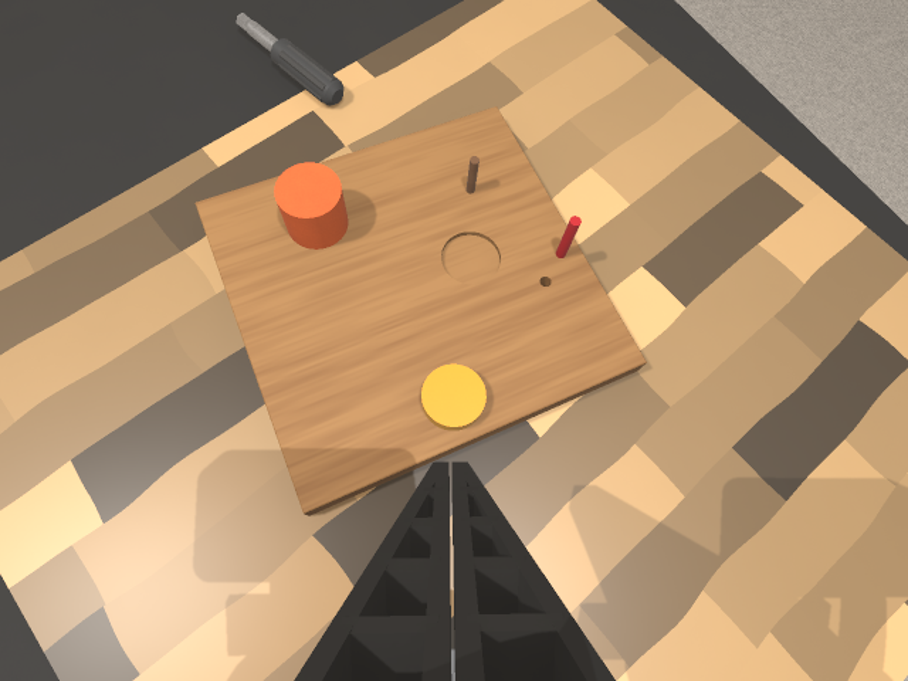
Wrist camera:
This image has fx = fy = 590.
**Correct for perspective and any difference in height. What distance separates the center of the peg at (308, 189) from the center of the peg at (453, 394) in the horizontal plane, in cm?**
11.5

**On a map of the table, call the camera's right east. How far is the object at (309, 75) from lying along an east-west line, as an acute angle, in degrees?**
42

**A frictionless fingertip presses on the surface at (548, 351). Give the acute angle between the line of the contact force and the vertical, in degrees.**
0

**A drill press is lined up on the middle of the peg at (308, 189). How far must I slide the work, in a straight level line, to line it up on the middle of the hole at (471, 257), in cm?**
8.0

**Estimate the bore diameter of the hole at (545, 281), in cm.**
0.6

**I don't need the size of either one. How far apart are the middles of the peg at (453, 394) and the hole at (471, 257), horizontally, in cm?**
7.5

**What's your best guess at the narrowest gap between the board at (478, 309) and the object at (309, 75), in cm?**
4.2

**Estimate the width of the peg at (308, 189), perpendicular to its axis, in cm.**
3.1

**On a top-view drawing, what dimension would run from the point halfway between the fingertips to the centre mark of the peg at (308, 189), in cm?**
15.6

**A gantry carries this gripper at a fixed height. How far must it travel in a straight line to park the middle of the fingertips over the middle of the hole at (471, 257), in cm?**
12.6

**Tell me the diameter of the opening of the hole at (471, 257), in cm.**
3.0

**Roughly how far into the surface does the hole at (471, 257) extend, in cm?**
0.3

